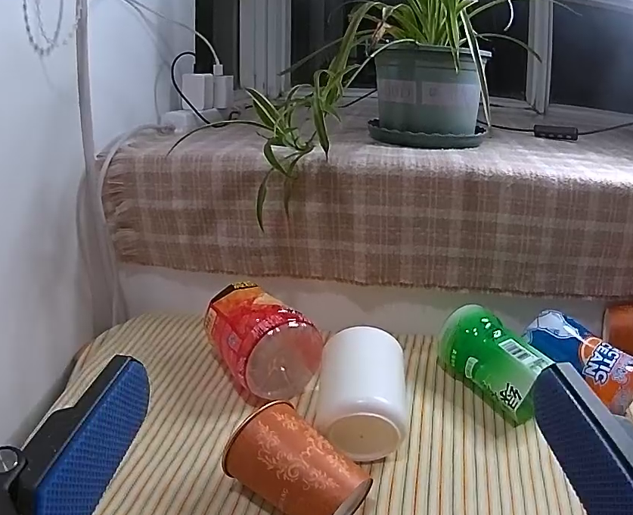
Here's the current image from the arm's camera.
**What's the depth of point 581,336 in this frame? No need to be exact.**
38 centimeters

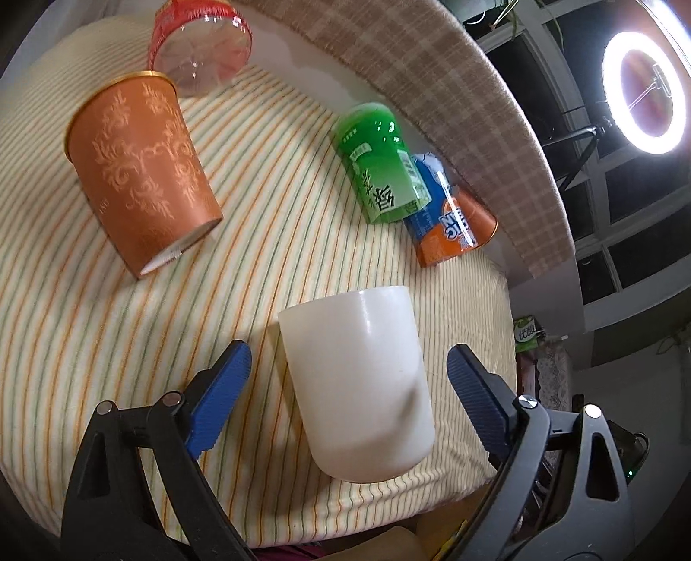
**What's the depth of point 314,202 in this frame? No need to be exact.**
22 centimeters

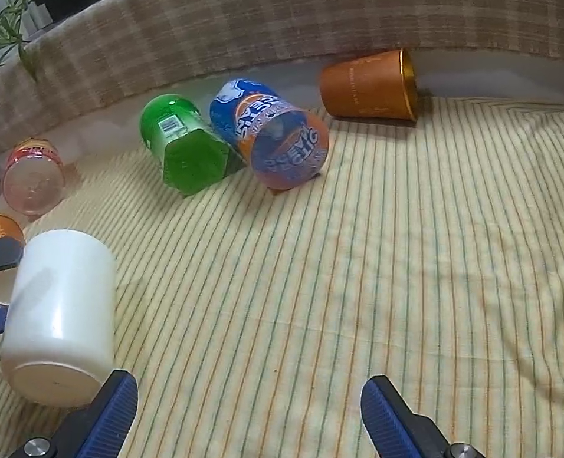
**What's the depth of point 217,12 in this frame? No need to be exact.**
32 centimeters

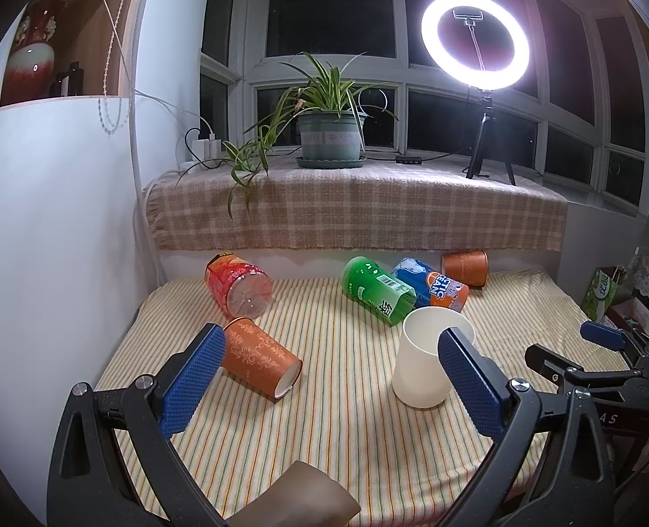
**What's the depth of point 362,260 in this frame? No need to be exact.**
43 centimeters

